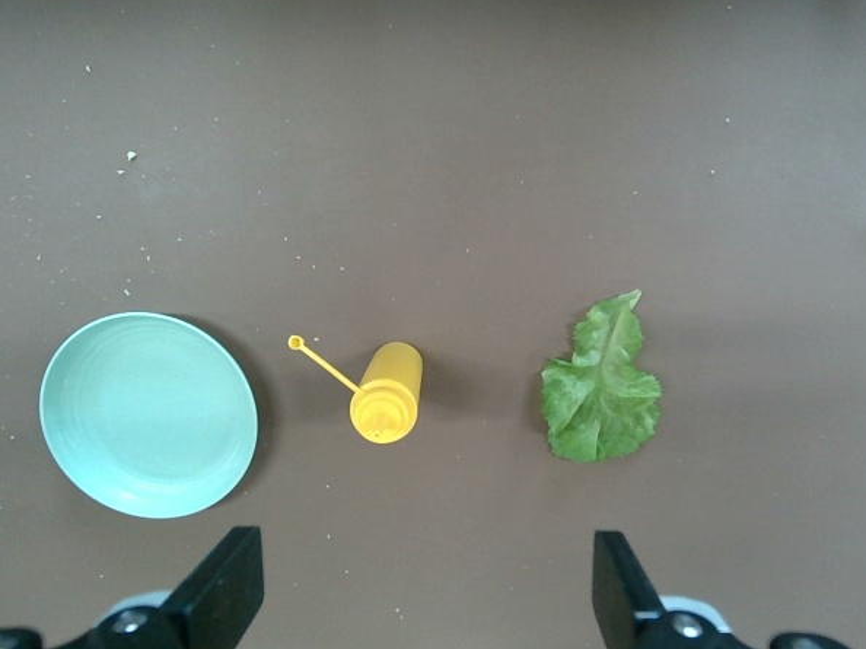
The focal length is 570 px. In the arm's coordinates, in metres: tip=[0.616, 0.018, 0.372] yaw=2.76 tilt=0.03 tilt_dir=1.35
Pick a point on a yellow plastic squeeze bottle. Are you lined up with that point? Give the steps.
Yellow plastic squeeze bottle: at (384, 404)
Spot straight below the gripper: (452, 342)
Offset right in the picture ~ -0.045 m
Offset up in the picture ~ -0.018 m
Picture right, in the arm's axes = (cos(yaw), sin(yaw)) = (cos(2.76), sin(2.76)) = (-0.928, 0.372)
Picture up, in the arm's axes = (-sin(yaw), cos(yaw)) = (-0.372, -0.928)
Move = offset right * picture right + offset up * picture up = -0.045 * (-0.928, 0.372) + (-0.018) * (-0.372, -0.928) = (0.048, 0.000) m
Goal = tip + move = (0.616, 0.018) + (0.048, 0.000) = (0.664, 0.018) m
Length of the move = sqrt(0.048**2 + 0.000**2) = 0.048 m
Lined up (within 0.02 m)? 0.048 >= 0.02, so no
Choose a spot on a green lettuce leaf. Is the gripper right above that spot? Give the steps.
Green lettuce leaf: at (601, 409)
Spot straight below the gripper: (452, 342)
Offset right in the picture ~ 0.140 m
Offset up in the picture ~ -0.066 m
Picture right, in the arm's axes = (cos(yaw), sin(yaw)) = (cos(2.76), sin(2.76)) = (-0.928, 0.372)
Picture up, in the arm's axes = (-sin(yaw), cos(yaw)) = (-0.372, -0.928)
Move = offset right * picture right + offset up * picture up = 0.140 * (-0.928, 0.372) + (-0.066) * (-0.372, -0.928) = (-0.105, 0.113) m
Goal = tip + move = (0.616, 0.018) + (-0.105, 0.113) = (0.511, 0.131) m
Length of the move = sqrt((-0.105)**2 + 0.113**2) = 0.154 m
Lined up (within 0.02 m)? 0.154 >= 0.02, so no
